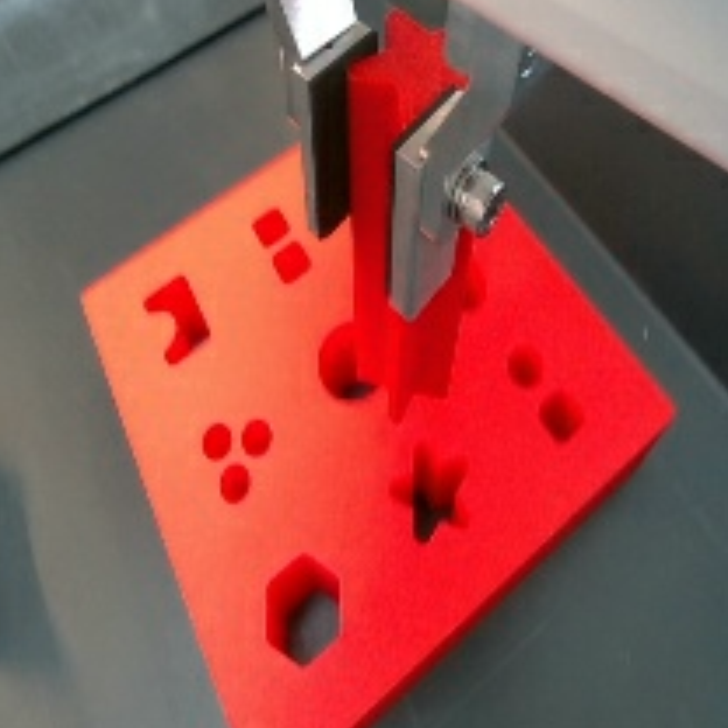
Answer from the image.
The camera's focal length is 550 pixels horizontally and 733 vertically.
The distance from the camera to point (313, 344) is 290 mm.
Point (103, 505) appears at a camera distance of 315 mm.
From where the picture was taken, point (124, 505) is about 314 mm away.
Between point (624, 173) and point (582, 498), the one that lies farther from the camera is point (624, 173).
